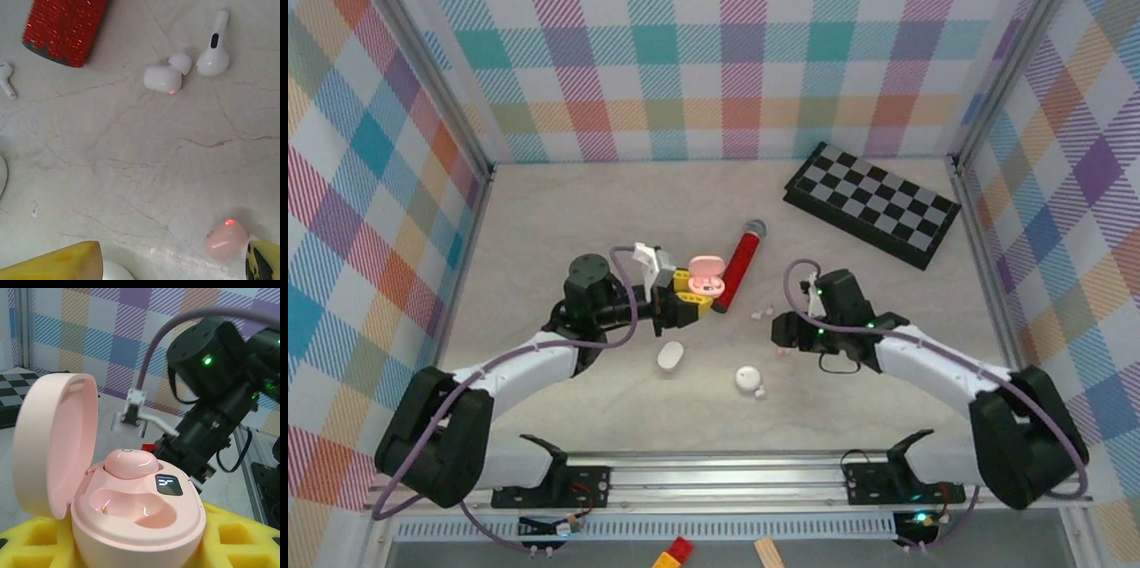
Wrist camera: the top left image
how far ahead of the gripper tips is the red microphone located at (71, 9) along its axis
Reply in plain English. About 11.4 cm.
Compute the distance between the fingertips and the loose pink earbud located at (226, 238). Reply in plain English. The fingertips are 5.3 cm from the loose pink earbud located at (226, 238).
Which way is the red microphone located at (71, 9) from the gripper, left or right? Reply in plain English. Going by the photo, left.
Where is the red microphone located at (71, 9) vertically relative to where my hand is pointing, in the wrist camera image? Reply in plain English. Shift 6.8 cm up to line up.
